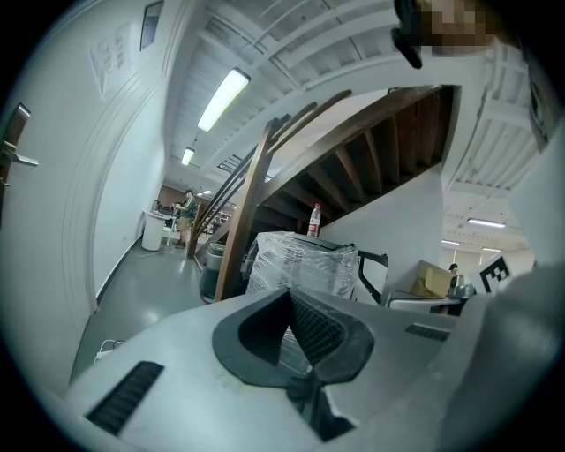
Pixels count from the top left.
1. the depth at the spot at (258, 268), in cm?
Roughly 87.0 centimeters.
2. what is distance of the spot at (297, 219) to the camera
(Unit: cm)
About 174.2 centimeters from the camera.
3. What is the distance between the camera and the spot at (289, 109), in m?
I'd say 1.256 meters.
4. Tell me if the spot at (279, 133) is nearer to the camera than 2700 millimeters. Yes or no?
yes
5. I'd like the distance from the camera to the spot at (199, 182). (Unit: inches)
Depth: 167.7 inches.
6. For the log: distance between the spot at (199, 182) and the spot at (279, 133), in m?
My estimate is 4.339 meters.
